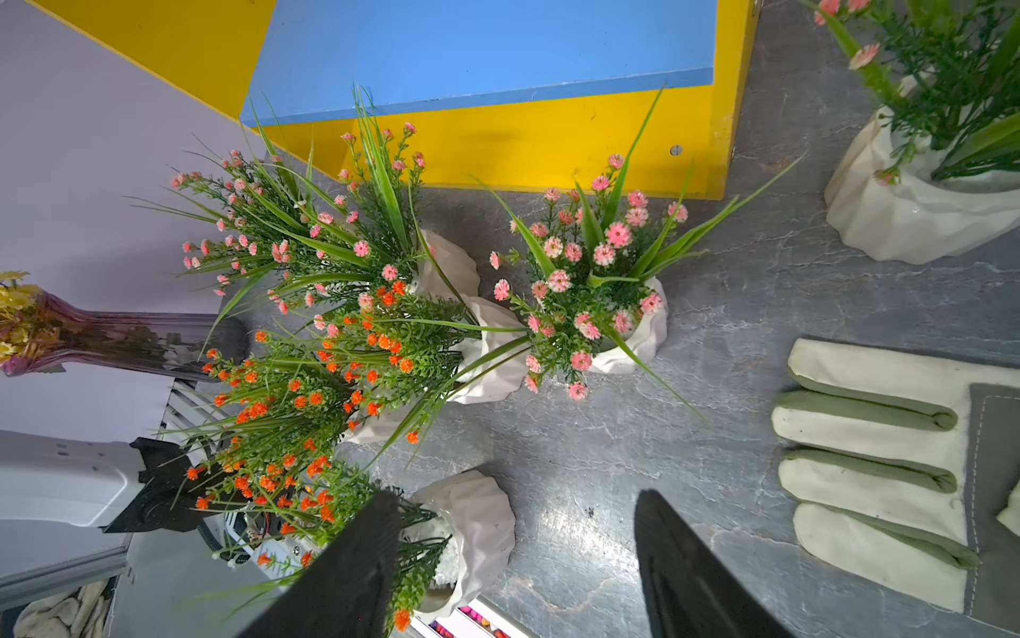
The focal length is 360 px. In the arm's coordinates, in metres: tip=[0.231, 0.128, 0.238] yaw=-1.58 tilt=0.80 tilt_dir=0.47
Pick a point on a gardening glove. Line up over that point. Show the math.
Gardening glove: at (898, 472)
Spot straight below the gripper: (634, 437)
Error right in the image ~ 0.154 m
Error up in the image ~ -0.013 m
Image right, in the arm's axes = (cos(yaw), sin(yaw)) = (cos(-1.58), sin(-1.58)) = (-0.009, -1.000)
Image up, in the arm's axes = (-sin(yaw), cos(yaw)) = (1.000, -0.009)
Move = error right * image right + error up * image up = 0.154 * (-0.009, -1.000) + (-0.013) * (1.000, -0.009) = (-0.014, -0.154) m
New position = tip + move = (0.231, 0.128) + (-0.014, -0.154) = (0.217, -0.026) m
Distance to move = sqrt((-0.014)**2 + (-0.154)**2) = 0.155 m
Lined up before the move (within 0.02 m)? 0.155 >= 0.02, so no
